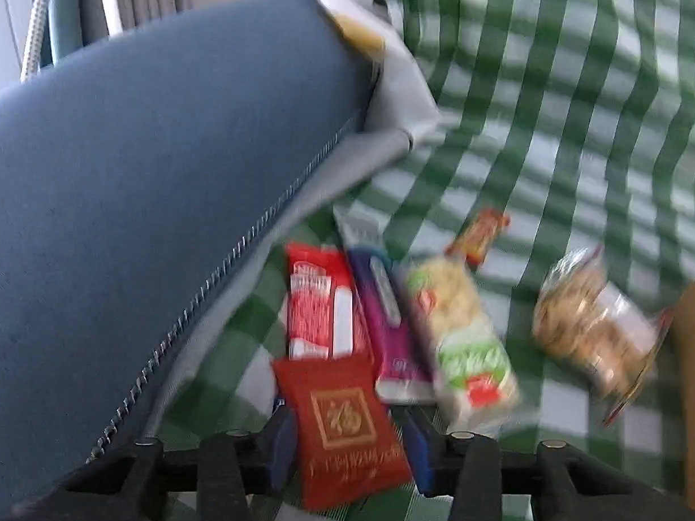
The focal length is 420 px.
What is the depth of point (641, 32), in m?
0.298
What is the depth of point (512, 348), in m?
0.261
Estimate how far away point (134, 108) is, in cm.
16.7
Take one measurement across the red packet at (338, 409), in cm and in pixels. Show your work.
Real size ≈ 7.4 cm
Edge pixels: (328, 361), (358, 498)
Size in the image = √((358 − 328)² + (498 − 361)²) = 140 px
